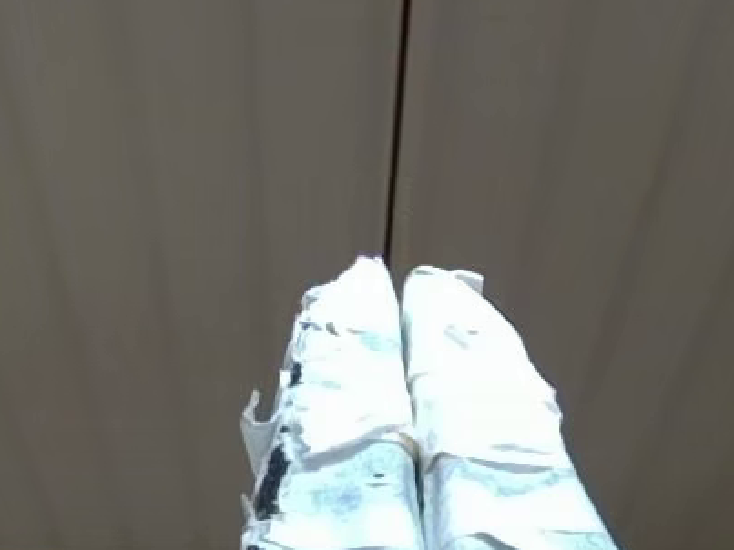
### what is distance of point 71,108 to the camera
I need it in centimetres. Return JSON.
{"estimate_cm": 45.2}

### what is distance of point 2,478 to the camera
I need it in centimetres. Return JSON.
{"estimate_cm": 68.0}

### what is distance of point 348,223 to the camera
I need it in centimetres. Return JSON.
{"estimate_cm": 50.7}

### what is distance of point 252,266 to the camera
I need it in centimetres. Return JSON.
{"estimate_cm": 53.0}

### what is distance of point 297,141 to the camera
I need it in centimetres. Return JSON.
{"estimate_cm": 46.9}

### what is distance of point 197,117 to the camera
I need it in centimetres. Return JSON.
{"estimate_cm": 45.7}

